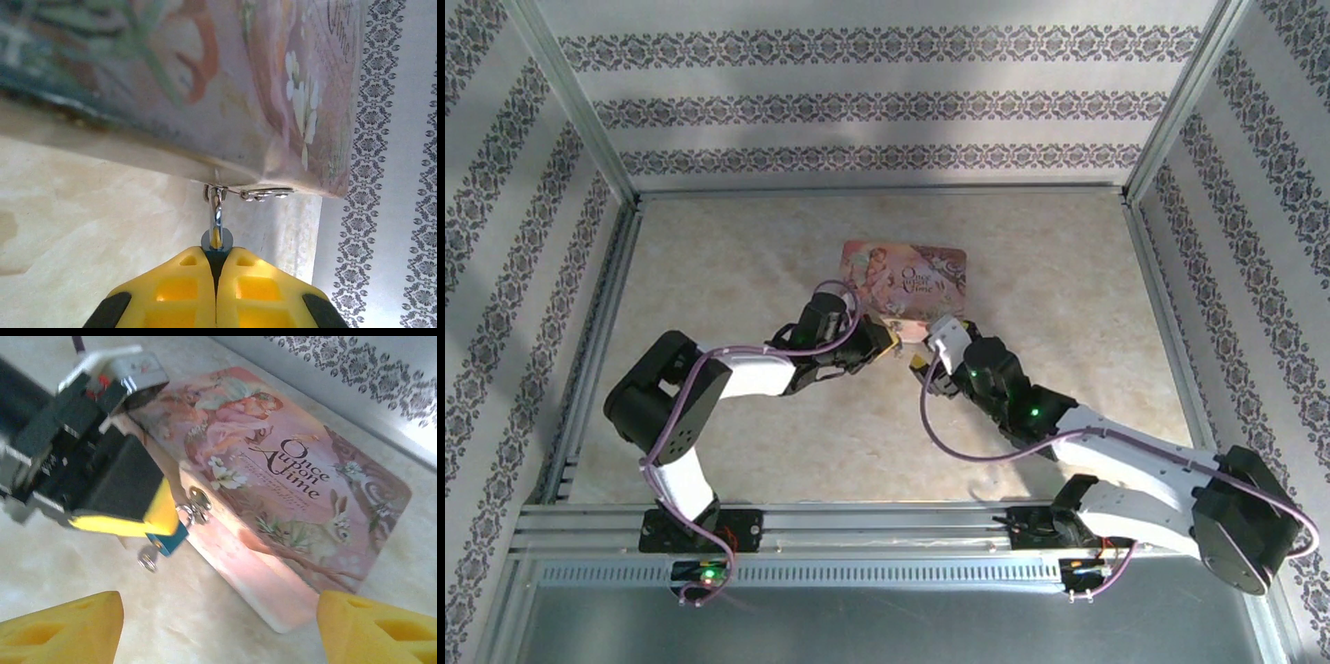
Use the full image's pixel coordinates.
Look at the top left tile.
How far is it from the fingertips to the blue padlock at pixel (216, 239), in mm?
Around 10 millimetres, I'd say.

